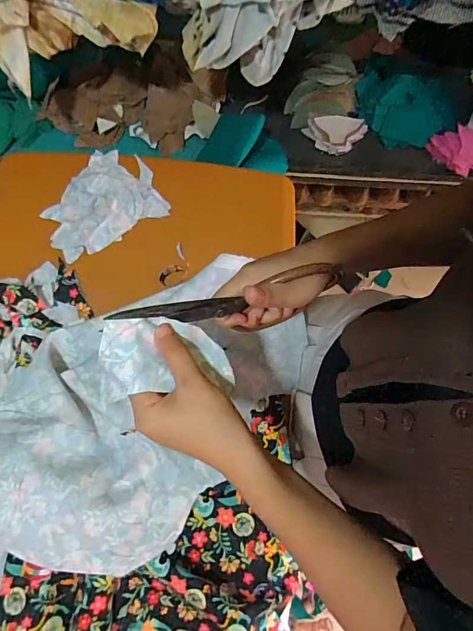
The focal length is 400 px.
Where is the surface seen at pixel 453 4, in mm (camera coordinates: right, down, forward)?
(270, -386, 490)

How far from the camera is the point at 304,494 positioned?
0.294 meters

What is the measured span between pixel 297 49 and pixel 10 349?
679 millimetres

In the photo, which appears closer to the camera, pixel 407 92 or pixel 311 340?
pixel 311 340

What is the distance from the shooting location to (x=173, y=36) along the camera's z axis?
763 millimetres

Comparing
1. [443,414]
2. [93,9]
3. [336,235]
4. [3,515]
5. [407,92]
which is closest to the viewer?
[443,414]

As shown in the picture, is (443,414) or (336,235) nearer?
(443,414)

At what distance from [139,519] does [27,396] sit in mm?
203

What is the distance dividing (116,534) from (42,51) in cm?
62.8

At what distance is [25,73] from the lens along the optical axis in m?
0.544

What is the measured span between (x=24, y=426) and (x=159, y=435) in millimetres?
279

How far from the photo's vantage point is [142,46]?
51.7 centimetres

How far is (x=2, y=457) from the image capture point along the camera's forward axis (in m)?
0.443

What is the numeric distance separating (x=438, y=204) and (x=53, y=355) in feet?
1.639

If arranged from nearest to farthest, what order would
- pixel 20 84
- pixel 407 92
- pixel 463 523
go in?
1. pixel 463 523
2. pixel 20 84
3. pixel 407 92

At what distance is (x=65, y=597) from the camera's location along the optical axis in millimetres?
489

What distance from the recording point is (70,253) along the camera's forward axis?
59.4 cm

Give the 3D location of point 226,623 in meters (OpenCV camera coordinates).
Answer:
(-0.011, 0.345, 0.442)

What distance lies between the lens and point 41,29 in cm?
52.8

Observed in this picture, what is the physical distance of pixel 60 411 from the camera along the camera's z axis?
0.486 metres

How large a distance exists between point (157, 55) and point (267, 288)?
2.149 ft

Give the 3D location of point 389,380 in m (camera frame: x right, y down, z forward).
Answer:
(0.113, 0.048, 0.292)

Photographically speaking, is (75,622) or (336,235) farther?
(75,622)
